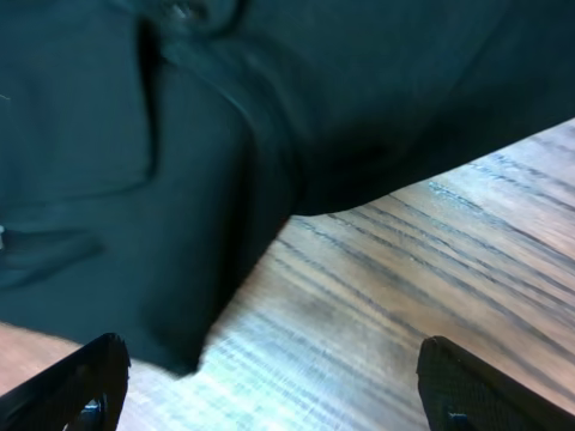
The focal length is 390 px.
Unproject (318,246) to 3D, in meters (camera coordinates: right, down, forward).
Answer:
(0.010, 0.010, 0.128)

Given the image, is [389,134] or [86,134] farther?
[86,134]

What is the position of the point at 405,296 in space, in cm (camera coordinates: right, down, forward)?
(3.7, 2.5, 12.4)

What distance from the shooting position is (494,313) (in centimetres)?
11.9

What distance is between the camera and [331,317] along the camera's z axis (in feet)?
0.423

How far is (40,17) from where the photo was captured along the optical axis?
14.4cm

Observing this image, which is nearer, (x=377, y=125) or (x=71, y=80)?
(x=377, y=125)

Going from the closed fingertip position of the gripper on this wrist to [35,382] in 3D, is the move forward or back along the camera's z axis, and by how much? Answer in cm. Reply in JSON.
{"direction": "back", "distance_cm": 3.0}

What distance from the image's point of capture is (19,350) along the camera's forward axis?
15.7 cm

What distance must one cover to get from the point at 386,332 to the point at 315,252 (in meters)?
0.034

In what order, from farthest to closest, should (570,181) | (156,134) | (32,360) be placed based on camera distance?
1. (32,360)
2. (156,134)
3. (570,181)

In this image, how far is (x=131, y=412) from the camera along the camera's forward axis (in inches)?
5.80

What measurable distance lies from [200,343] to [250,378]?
22 millimetres

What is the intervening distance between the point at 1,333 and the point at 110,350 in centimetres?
11.3

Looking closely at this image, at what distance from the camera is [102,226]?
0.141m

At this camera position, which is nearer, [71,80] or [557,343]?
[557,343]

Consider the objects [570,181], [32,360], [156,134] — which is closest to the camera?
[570,181]

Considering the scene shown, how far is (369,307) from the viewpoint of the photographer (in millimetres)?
126

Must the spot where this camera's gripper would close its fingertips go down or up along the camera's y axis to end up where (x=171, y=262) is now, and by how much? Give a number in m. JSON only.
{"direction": "up", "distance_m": 0.018}

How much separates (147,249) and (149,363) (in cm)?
4.4

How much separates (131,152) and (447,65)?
0.106 m

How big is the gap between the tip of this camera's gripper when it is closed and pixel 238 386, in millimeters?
51

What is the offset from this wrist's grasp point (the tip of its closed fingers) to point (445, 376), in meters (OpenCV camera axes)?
(0.037, -0.001, -0.012)

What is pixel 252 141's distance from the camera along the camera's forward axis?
0.126 metres

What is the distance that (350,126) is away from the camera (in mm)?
121

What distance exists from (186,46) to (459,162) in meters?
0.097

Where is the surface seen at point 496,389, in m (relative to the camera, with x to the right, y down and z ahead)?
(0.035, 0.029, 0.066)
